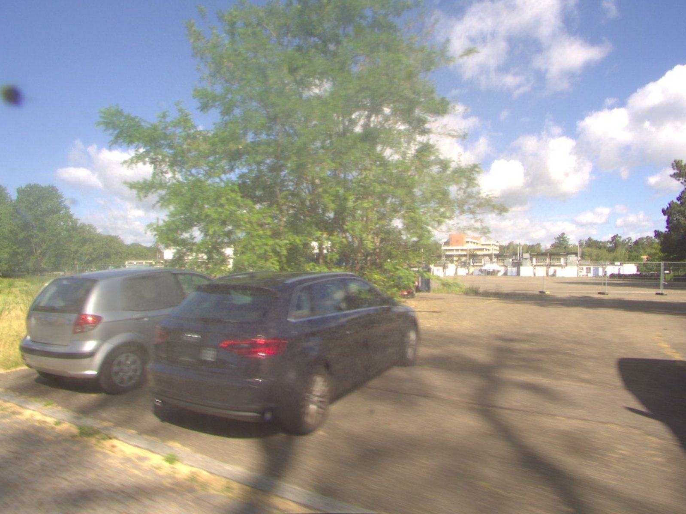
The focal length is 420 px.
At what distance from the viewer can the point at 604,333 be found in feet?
28.9

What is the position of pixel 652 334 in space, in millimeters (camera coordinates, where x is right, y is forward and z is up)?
(6235, 8668, -1503)

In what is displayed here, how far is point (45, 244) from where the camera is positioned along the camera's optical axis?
47915 mm

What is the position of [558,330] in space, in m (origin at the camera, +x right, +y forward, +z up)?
(4.62, 9.16, -1.51)

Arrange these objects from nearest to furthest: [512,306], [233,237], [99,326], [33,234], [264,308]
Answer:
[264,308] → [99,326] → [233,237] → [512,306] → [33,234]

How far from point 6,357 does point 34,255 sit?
56062 millimetres

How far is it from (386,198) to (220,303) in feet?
19.6

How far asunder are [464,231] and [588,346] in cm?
683

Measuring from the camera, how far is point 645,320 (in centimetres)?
1059

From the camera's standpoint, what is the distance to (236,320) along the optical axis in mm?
3889

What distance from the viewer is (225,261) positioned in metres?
9.13

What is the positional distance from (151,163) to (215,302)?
645cm

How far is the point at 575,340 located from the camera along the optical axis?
26.3 ft

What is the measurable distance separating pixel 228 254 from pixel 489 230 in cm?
993

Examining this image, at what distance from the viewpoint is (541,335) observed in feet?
27.9

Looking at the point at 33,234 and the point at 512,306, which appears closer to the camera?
the point at 512,306

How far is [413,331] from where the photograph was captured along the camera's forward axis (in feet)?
20.4

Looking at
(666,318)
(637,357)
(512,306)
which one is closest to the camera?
(637,357)

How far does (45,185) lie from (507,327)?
5811cm

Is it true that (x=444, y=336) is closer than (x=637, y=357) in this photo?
No

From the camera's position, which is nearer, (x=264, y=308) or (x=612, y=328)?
(x=264, y=308)

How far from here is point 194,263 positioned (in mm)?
8780

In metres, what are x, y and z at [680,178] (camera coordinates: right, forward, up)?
(30.69, 39.43, 6.86)
